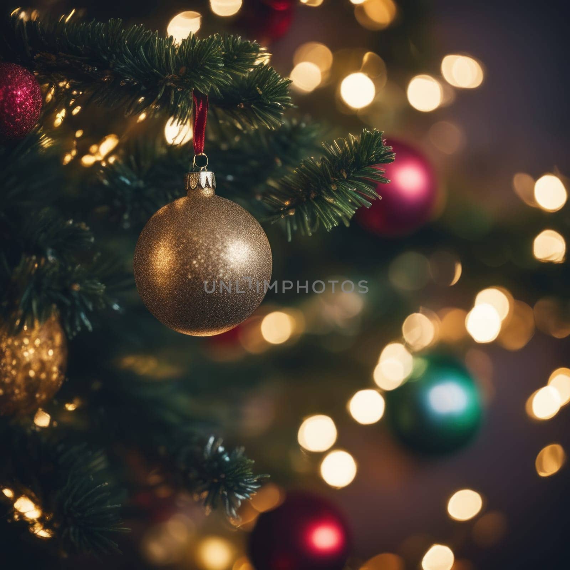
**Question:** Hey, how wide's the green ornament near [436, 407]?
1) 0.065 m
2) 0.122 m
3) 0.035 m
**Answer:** 1

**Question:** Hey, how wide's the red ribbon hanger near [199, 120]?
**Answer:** 0.006 m

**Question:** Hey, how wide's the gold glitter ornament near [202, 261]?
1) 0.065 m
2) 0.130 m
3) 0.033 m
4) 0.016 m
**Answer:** 1

